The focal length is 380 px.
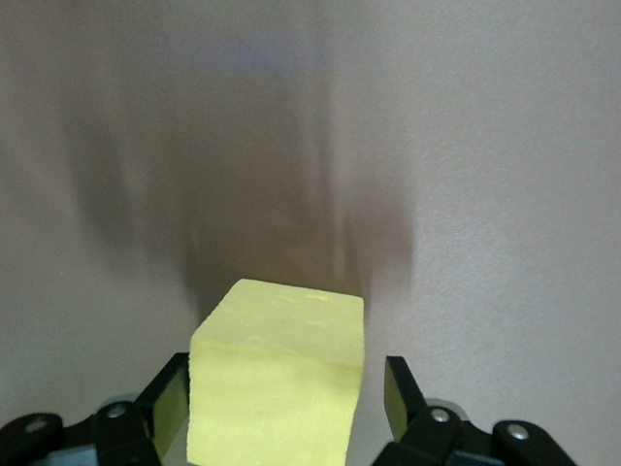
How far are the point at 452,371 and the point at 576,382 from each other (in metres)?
0.059

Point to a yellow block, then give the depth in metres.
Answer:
(277, 384), 0.126 metres

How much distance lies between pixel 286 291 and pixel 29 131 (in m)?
0.144

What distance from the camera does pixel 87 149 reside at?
17.7cm

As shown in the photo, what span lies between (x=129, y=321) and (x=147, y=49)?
135mm

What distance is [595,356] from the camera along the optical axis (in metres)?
0.178

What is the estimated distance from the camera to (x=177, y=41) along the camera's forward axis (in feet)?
0.524

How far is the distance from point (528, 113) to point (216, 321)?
0.149 meters

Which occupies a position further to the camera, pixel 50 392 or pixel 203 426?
pixel 50 392

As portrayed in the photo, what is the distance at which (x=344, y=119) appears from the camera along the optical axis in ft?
0.530

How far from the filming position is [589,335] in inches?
6.90

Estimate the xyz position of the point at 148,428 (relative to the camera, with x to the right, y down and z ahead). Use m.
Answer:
(-0.050, 0.058, 0.113)

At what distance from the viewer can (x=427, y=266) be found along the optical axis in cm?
17.5

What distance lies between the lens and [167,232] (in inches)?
7.24

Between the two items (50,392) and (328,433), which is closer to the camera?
(328,433)

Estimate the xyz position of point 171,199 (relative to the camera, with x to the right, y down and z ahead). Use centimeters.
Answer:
(-6.8, -1.8, 17.9)

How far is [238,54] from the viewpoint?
159 millimetres
